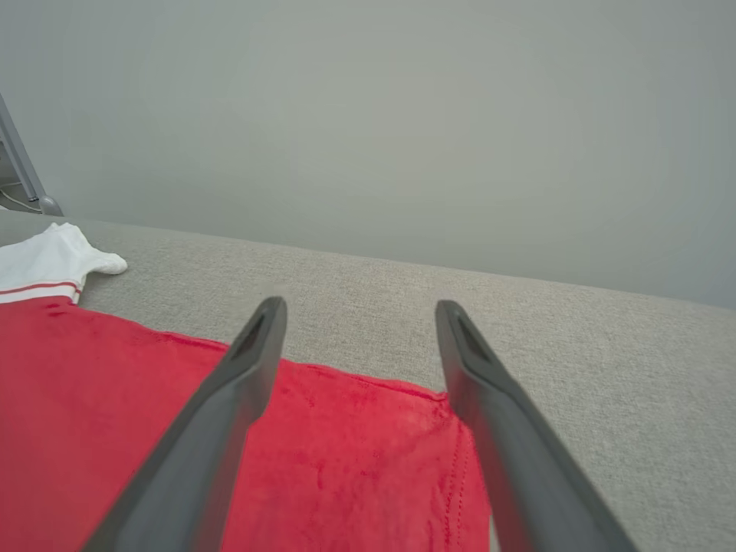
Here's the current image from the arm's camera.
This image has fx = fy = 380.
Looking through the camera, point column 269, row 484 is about 0.17m away.
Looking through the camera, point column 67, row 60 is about 0.51m away.
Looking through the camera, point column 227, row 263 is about 0.33m away.
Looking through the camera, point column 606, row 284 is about 0.51m away.
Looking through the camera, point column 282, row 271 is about 0.32m away.
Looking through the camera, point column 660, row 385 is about 0.24m away.
